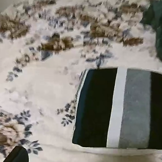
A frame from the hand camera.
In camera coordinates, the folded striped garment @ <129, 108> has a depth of 0.411 metres.
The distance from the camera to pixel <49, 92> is 0.575 metres.
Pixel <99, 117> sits 0.414 metres from the camera.
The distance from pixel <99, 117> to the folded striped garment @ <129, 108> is 0.076 metres.
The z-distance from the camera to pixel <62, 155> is 0.431 metres.
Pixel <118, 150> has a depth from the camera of 0.412 metres.
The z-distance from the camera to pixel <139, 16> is 0.864 metres.
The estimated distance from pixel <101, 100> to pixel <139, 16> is 0.640 metres.
